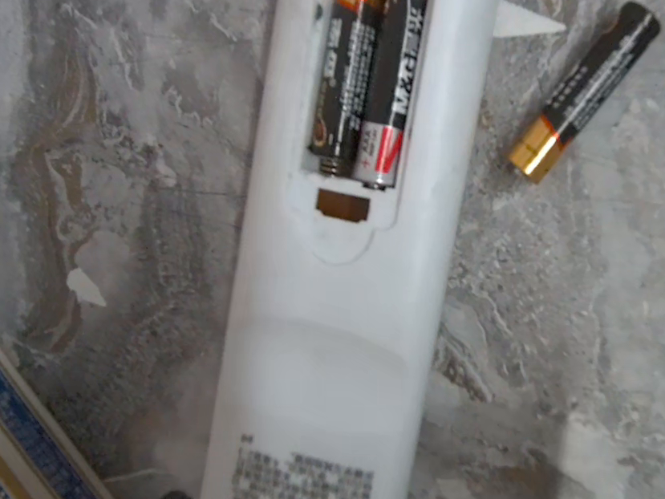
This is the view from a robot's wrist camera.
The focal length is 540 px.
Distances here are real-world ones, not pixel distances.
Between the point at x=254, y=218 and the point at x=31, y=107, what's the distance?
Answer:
About 7.9 cm
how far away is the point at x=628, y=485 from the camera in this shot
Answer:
About 12.4 cm
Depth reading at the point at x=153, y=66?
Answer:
About 15.1 cm
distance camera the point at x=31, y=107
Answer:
About 16.3 cm
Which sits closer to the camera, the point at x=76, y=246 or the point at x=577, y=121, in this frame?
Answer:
The point at x=577, y=121
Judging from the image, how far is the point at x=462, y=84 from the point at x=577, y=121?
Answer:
About 2.8 cm
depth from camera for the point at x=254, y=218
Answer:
About 12.6 cm
